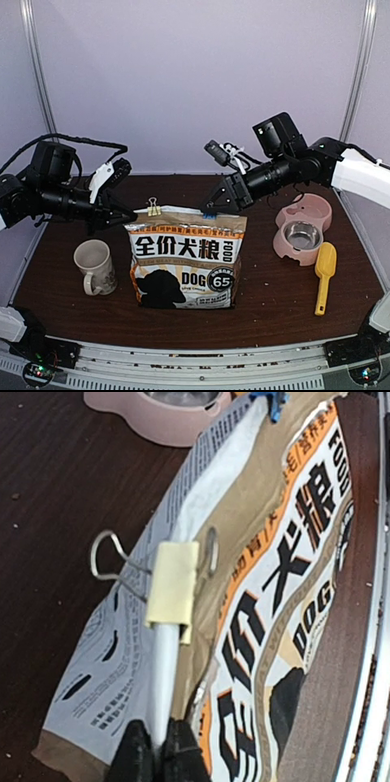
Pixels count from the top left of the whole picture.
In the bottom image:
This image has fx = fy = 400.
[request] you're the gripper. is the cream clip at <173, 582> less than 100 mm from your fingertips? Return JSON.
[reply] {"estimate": true}
